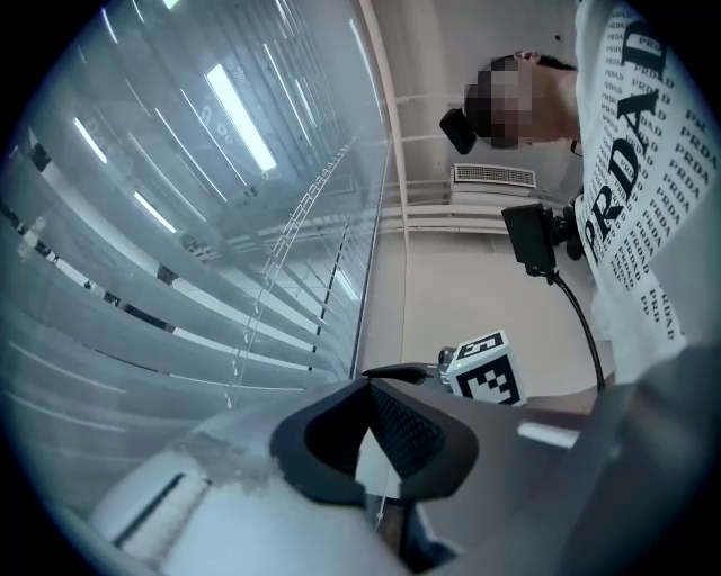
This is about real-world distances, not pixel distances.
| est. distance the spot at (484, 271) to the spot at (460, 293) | 0.40 m |
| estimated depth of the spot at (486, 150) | 1.15 m |
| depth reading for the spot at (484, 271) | 1.53 m |
